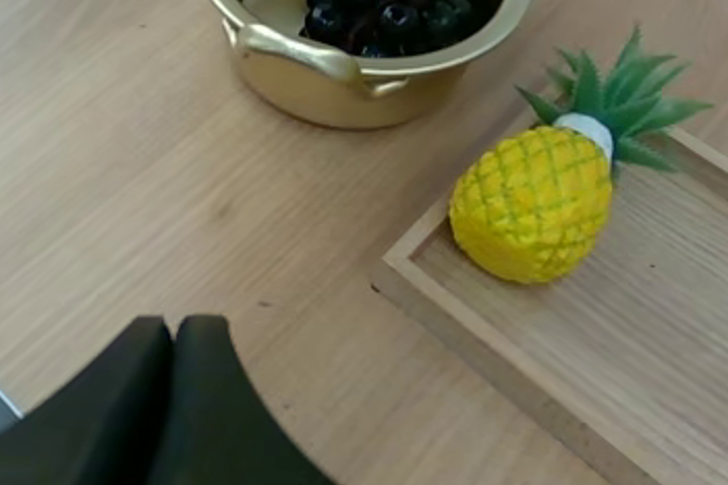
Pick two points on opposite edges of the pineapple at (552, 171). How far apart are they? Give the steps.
Actual size ≈ 12.1 cm
Endpoints: (470, 256), (665, 56)
Size in the image = √((665 - 470)² + (256 - 56)²) = 279 px
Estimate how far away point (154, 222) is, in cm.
36.9
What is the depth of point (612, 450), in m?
0.30
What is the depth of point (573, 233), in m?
0.31
